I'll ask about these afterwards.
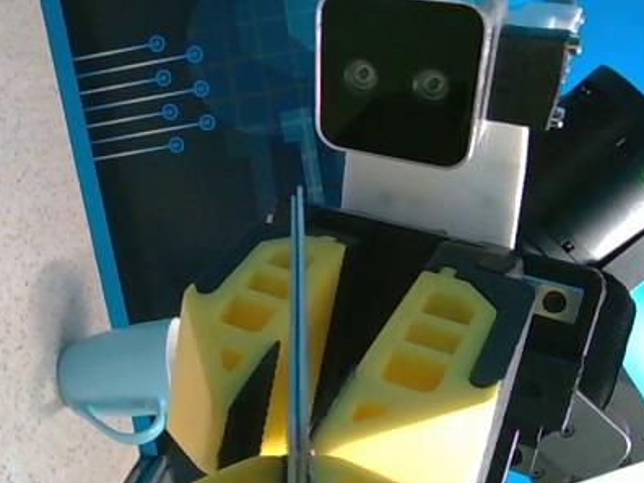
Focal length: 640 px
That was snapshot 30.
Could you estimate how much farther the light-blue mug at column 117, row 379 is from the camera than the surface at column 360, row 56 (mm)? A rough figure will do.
360
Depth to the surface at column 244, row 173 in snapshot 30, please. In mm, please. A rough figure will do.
710
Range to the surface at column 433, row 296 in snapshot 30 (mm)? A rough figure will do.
142
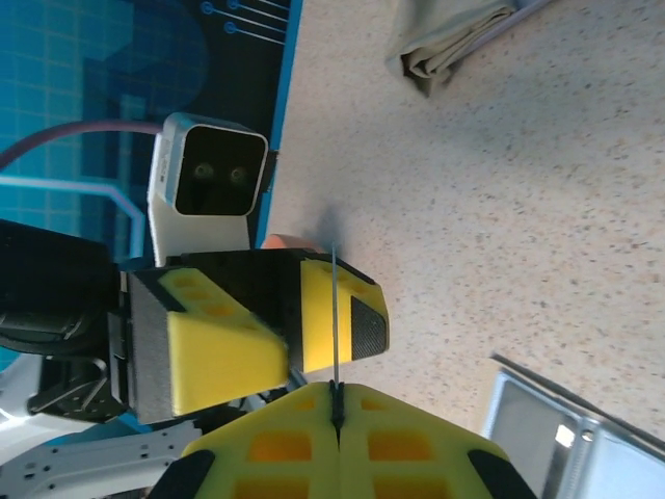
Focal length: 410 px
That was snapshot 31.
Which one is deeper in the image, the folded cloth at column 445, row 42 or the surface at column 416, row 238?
surface at column 416, row 238
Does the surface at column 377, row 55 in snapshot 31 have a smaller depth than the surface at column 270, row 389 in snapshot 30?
No.
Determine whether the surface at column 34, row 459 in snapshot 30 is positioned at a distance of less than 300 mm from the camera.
No.
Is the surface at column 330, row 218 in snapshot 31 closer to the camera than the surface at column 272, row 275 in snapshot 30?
No.
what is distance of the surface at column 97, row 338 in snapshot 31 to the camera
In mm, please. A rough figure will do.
229
